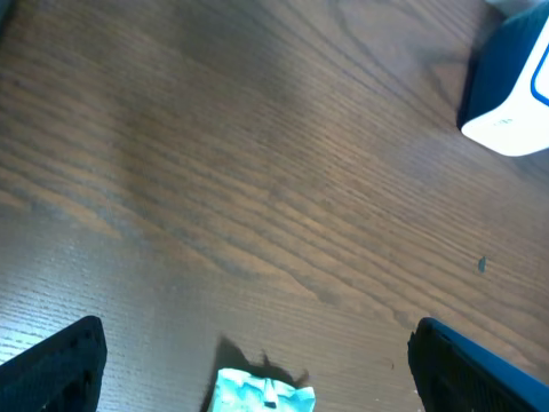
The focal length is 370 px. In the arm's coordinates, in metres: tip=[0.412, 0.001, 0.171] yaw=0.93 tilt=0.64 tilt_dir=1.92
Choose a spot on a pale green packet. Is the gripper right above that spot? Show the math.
Pale green packet: pixel (246, 393)
Spot straight below the gripper: (155, 270)
Error right in the image ≈ 0.062 m
Error up in the image ≈ -0.086 m
Image right, in the arm's axes = (cos(yaw), sin(yaw)) = (cos(0.93), sin(0.93)) = (0.598, 0.802)
Image up, in the arm's axes = (-sin(yaw), cos(yaw)) = (-0.802, 0.598)
Move = error right × image right + error up × image up = 0.062 × (0.598, 0.802) + (-0.086) × (-0.802, 0.598) = (0.106, -0.002) m
Goal = tip + move = (0.412, 0.001) + (0.106, -0.002) = (0.518, -0.001) m
Distance to move = √(0.106² + (-0.002)²) = 0.106 m
Lined up (within 0.02 m)? 0.106 ≥ 0.02, so no
